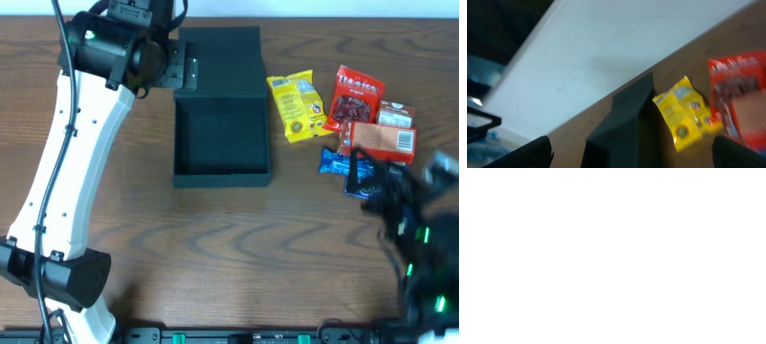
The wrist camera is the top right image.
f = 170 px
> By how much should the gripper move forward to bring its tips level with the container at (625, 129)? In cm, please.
Approximately 27.5 centimeters.
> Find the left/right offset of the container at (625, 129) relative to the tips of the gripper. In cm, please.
Probably 1.1 centimeters to the left.
